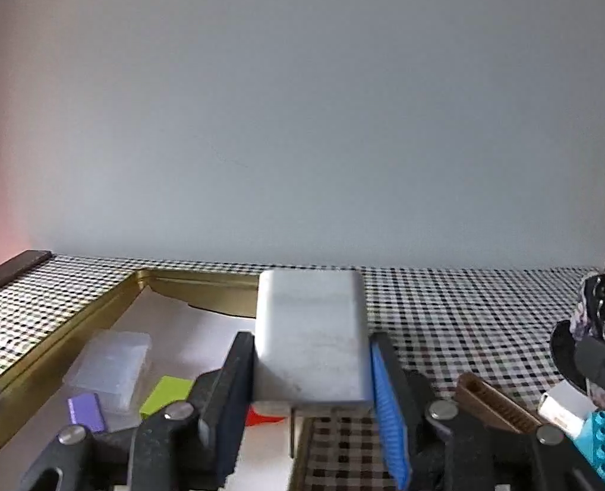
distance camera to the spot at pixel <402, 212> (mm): 486
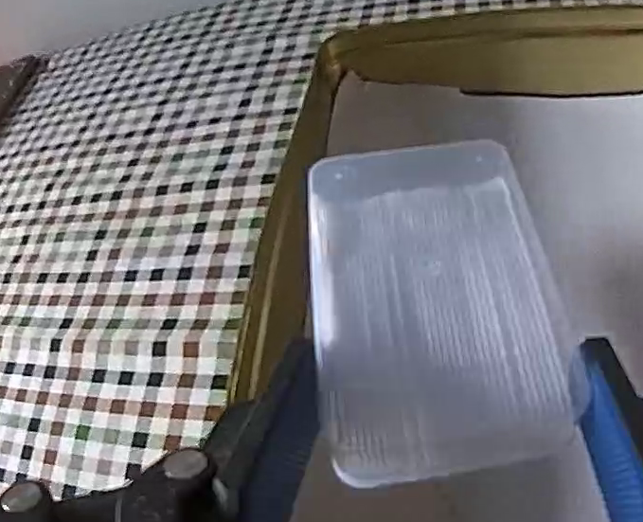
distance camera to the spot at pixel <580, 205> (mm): 187
